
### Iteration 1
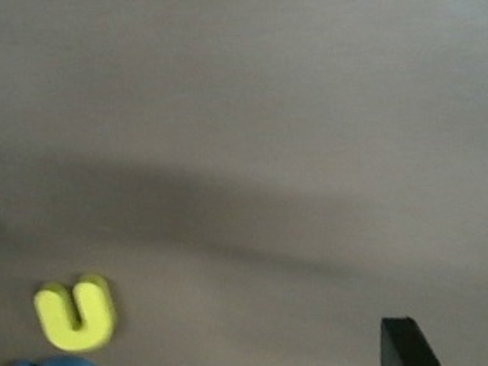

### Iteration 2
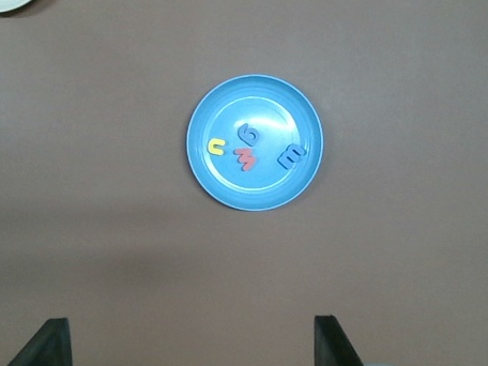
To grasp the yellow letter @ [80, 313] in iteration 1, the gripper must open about 1.0 inches.
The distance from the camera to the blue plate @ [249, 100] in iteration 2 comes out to 24.3 inches.
